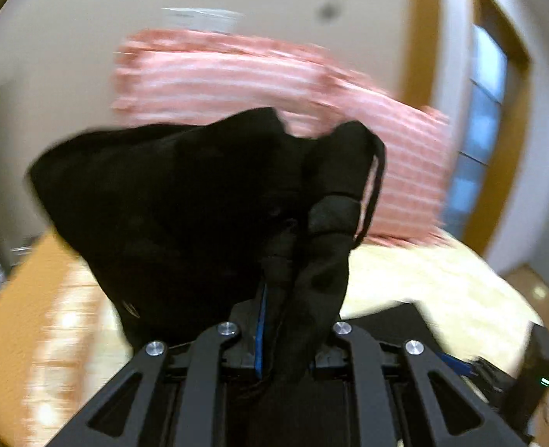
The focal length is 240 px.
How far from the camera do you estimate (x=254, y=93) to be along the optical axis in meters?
0.431

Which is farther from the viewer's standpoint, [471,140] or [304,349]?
[471,140]

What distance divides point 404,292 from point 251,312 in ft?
1.322

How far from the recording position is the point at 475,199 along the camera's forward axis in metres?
1.283

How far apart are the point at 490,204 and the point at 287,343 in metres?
1.882

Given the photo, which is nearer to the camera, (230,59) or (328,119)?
(230,59)

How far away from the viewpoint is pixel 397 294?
0.380 m

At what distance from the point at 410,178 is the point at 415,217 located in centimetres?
10.7

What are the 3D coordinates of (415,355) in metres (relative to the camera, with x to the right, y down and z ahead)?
(0.045, 0.043, 0.058)

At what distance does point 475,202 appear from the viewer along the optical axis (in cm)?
128.6

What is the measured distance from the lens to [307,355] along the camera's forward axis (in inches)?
2.91

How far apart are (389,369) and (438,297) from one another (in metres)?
0.438

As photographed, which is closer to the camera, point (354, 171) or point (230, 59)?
point (354, 171)

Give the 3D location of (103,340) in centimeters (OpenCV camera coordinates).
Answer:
(-22.2, 14.8, 22.0)

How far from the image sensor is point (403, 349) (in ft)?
0.207

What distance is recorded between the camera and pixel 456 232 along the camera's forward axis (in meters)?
1.437

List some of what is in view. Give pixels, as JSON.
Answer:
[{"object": "window", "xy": [480, 126]}, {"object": "pants", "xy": [170, 210]}, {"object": "wooden floor", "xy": [53, 301]}]

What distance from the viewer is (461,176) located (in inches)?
45.98
